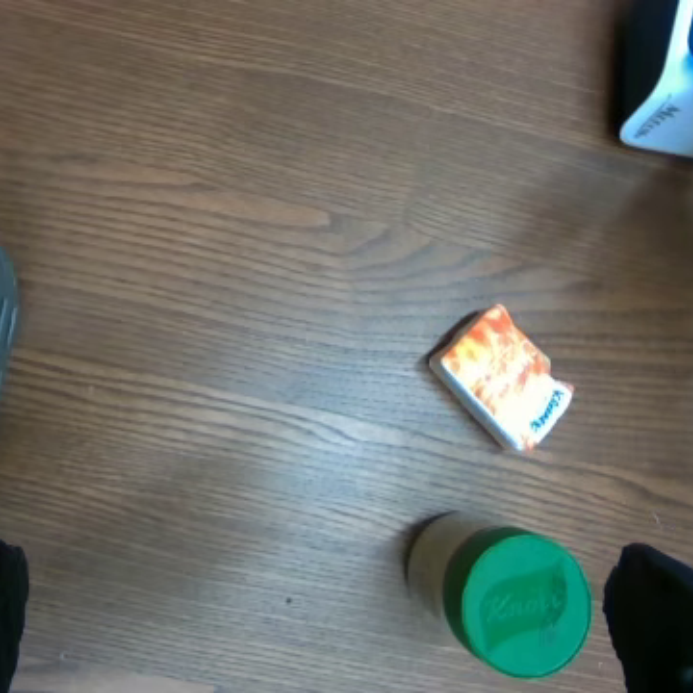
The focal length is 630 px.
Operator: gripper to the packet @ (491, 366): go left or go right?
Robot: Right
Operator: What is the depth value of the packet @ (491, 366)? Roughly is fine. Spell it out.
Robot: Thirty-six centimetres
